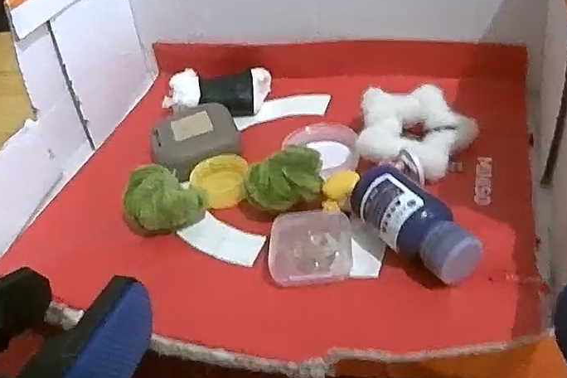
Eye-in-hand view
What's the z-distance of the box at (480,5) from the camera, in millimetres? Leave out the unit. 283
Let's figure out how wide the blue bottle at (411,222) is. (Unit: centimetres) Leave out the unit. 2.6
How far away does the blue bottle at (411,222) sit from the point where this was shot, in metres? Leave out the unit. 0.191
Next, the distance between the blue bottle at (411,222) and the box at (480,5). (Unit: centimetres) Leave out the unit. 15.2
